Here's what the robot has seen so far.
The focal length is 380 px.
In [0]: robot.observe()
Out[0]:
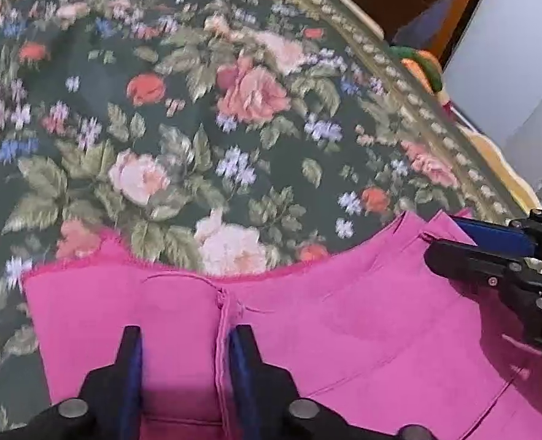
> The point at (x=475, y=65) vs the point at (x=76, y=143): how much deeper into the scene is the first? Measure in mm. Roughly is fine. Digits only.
939
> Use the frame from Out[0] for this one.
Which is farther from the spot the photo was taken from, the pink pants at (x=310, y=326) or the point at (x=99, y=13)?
point at (x=99, y=13)
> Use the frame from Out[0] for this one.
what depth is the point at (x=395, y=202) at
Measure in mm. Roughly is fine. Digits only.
248
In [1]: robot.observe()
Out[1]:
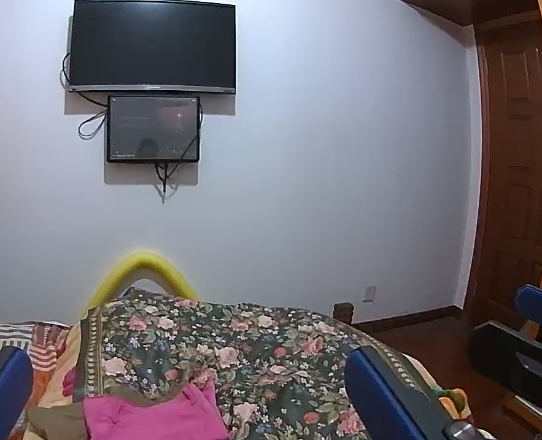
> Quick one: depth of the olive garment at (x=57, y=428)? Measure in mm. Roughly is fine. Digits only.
498
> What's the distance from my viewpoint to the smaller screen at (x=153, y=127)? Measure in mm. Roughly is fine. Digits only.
1504
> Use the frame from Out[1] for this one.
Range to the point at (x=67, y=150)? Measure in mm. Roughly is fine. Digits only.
1448
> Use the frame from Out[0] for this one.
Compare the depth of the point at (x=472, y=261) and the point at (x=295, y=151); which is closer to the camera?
point at (x=472, y=261)
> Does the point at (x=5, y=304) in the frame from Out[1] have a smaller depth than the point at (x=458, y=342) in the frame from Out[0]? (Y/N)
N
